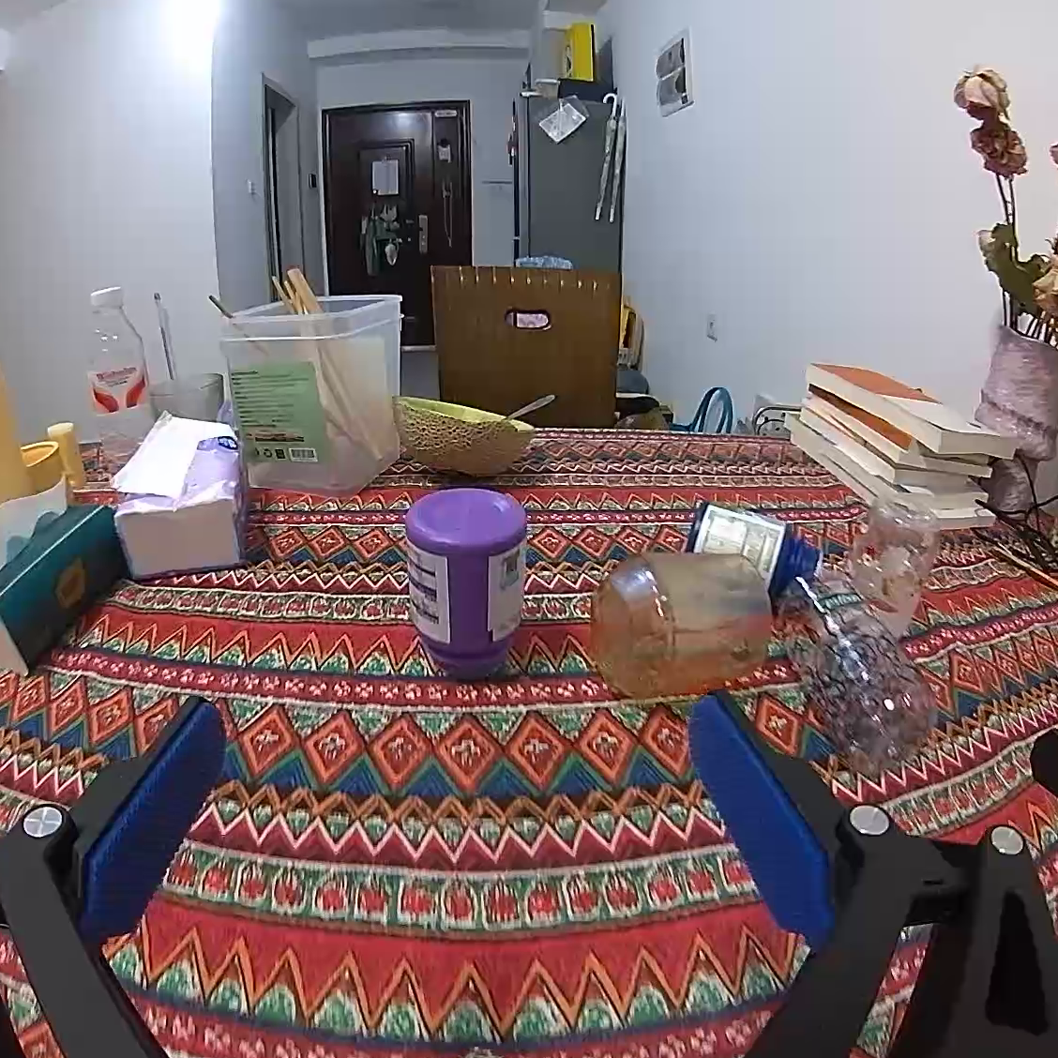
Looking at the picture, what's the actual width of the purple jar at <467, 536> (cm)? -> 6 centimeters.
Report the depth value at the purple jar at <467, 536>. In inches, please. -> 11 inches.
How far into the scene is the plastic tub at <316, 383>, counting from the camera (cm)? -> 48 centimeters.
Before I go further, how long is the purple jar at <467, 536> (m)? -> 0.11 meters.
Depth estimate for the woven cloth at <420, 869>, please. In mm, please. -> 221 millimeters.
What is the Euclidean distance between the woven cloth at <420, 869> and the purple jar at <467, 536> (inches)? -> 6 inches.
